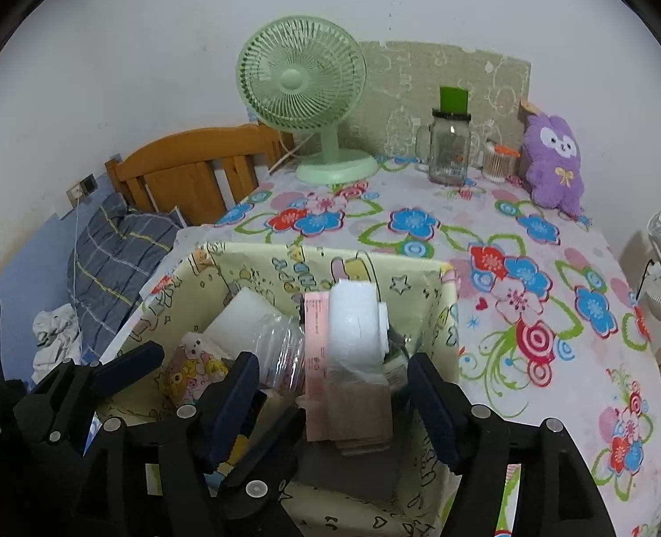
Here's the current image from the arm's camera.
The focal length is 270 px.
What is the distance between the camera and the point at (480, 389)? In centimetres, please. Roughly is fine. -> I'd estimate 19 centimetres.
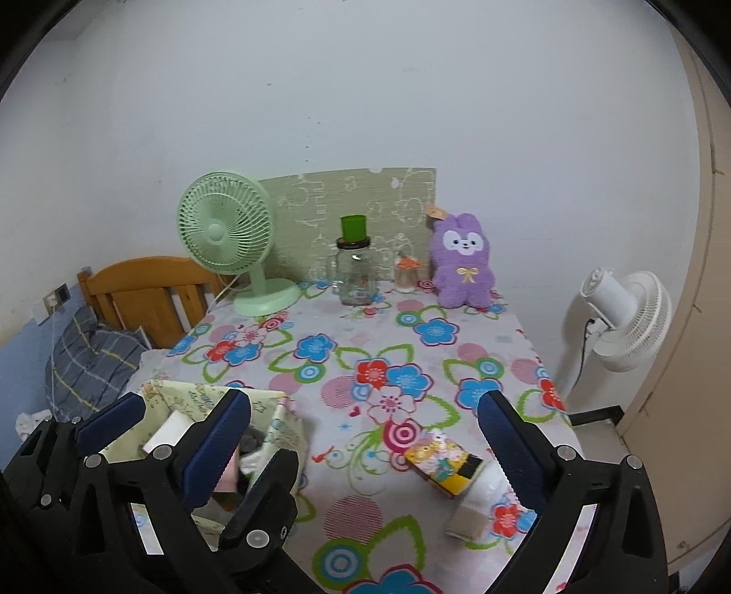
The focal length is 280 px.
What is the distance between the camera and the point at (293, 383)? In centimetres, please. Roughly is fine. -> I'd estimate 41 centimetres.
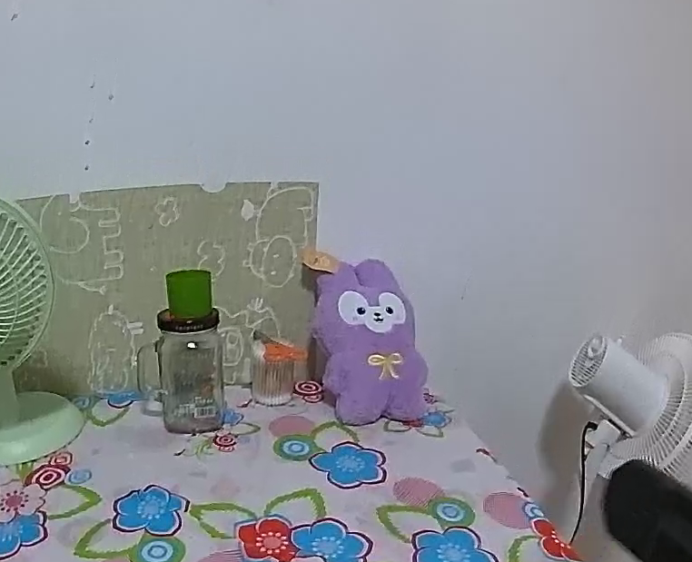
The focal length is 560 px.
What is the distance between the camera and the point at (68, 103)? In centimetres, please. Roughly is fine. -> I'd estimate 64 centimetres.
